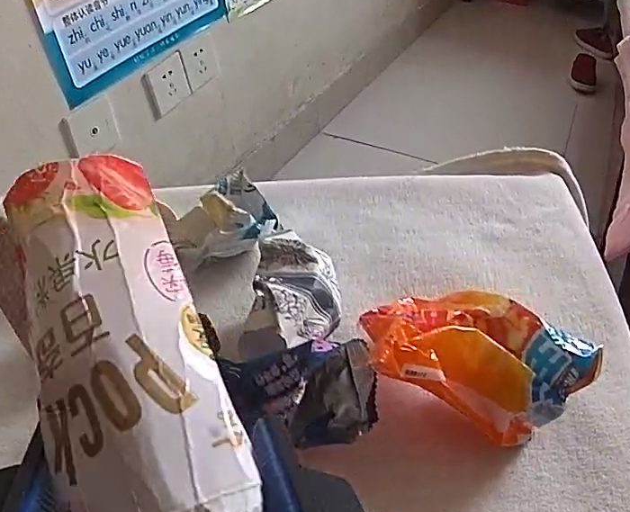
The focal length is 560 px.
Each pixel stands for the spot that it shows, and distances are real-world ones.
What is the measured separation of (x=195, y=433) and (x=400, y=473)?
0.206 meters

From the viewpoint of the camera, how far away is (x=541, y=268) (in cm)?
36.2

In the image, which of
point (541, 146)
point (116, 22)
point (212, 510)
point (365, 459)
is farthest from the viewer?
point (541, 146)

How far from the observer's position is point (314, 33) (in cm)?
127.8

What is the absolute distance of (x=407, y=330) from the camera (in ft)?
0.819

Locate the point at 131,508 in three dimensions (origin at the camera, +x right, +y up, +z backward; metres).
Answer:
(-0.026, -0.038, -0.074)

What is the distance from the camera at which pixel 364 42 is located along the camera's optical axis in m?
1.528

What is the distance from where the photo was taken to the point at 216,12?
37.67 inches

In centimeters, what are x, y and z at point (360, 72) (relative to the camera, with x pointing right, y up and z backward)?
(15.0, 52.1, -153.3)

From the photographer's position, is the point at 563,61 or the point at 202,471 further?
the point at 563,61

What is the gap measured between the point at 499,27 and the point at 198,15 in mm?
1462

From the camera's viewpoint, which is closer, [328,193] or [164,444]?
[164,444]

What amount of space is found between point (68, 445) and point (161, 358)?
0.022 m

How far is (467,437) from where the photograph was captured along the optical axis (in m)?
0.275

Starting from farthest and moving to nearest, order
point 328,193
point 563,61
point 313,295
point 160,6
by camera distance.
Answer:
point 563,61, point 160,6, point 328,193, point 313,295

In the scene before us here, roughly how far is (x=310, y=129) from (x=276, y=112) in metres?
0.150

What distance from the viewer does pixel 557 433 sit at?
27.2 cm

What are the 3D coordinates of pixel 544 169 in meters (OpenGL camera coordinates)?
(0.205, 0.075, -0.451)

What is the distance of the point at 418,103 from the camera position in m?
1.509

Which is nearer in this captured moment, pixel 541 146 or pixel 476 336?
pixel 476 336

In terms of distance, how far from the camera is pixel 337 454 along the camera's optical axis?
0.894ft

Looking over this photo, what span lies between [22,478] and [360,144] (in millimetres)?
1326

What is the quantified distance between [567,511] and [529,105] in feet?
4.745
